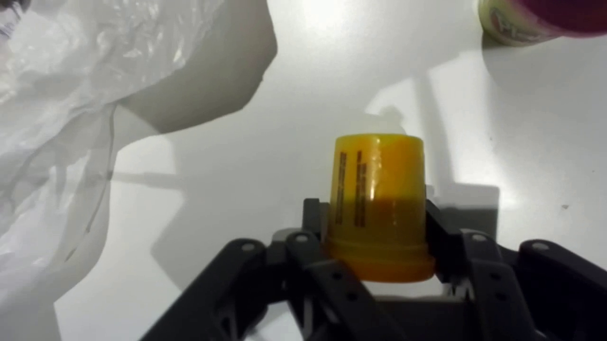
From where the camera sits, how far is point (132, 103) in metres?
0.20

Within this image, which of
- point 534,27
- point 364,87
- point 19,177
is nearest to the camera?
point 534,27

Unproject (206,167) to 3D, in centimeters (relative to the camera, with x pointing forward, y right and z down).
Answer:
(19.2, -5.4, -0.3)

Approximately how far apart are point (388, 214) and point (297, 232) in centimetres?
3.6

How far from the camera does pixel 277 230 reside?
189mm

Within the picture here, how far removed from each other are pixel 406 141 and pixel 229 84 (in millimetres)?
97

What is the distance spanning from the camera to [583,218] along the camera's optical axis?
159 mm

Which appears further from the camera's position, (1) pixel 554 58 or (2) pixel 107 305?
(2) pixel 107 305

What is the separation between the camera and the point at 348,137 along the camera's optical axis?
0.15 m

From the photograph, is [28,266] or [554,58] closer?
[554,58]

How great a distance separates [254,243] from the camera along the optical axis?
0.392 feet

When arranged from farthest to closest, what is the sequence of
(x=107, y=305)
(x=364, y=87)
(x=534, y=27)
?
(x=107, y=305) → (x=364, y=87) → (x=534, y=27)

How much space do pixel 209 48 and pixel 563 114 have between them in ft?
0.56

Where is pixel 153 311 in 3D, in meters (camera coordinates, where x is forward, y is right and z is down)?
(0.213, -0.092, 0.085)

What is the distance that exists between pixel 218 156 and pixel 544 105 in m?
0.16

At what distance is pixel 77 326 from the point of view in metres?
0.23

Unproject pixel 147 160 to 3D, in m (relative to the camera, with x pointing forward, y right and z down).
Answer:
(0.198, -0.090, -0.007)

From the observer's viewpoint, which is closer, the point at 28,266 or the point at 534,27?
the point at 534,27

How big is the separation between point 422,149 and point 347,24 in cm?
7.1

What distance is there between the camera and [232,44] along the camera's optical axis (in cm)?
17.9

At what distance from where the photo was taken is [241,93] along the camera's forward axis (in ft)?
0.60

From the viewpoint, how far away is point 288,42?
0.568ft

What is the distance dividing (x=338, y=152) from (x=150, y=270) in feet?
0.46
